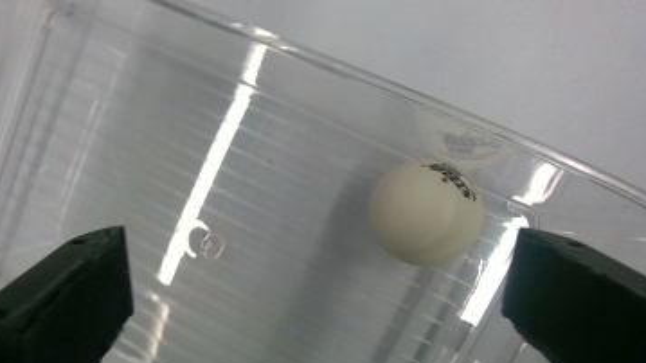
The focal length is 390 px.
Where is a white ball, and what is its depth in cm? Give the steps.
Location: (427, 207)
Edges: (371, 212), (483, 212)
Span in pixels = 483 − 371 = 112 px
True span ≈ 3.8 cm
Distance from the camera = focal length × true span ÷ span in pixels = 390 × 3.8 ÷ 112 = 13.2 cm
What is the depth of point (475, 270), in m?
0.175
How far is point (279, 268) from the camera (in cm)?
19.4
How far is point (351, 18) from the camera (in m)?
0.177
